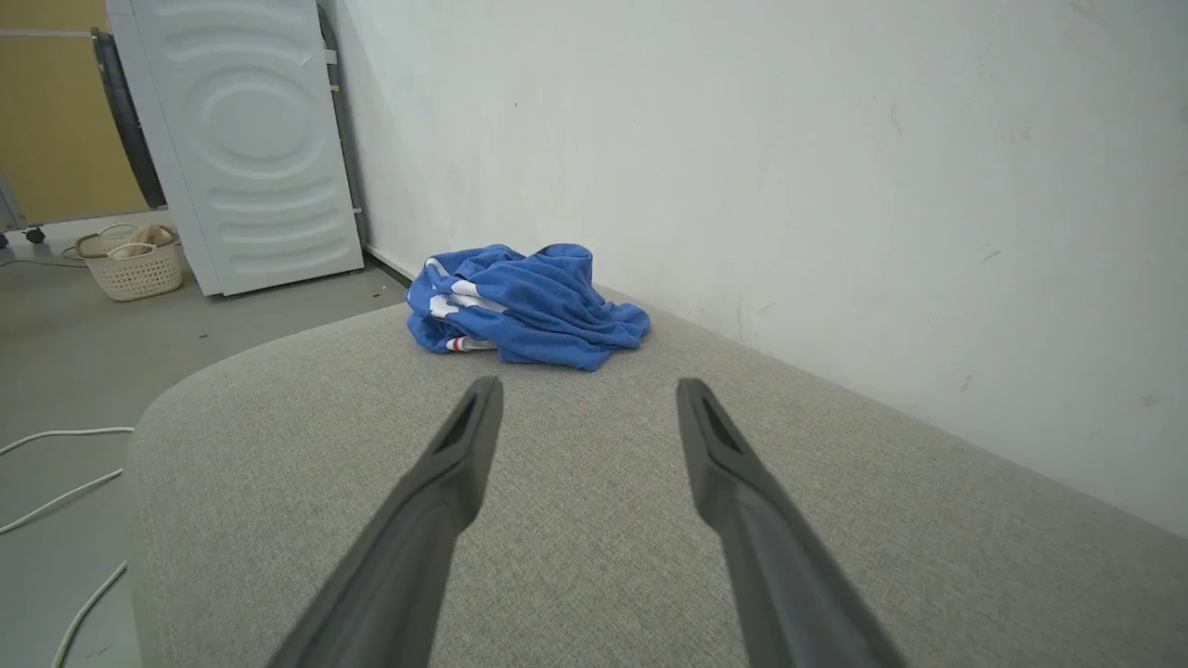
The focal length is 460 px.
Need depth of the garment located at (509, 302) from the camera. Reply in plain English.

Looking through the camera, the garment located at (509, 302) is about 15.2 in away.

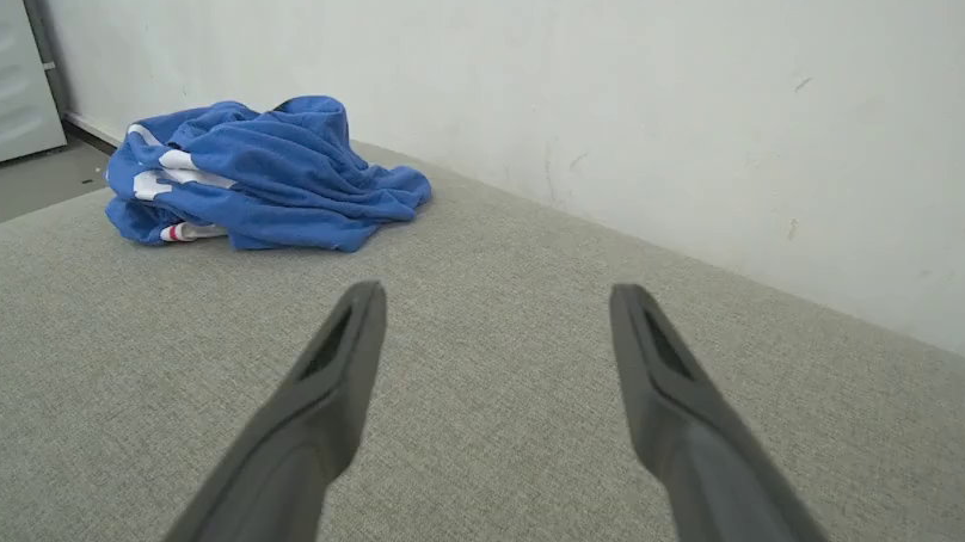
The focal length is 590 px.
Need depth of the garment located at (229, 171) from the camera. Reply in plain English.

Looking through the camera, the garment located at (229, 171) is about 15.4 in away.

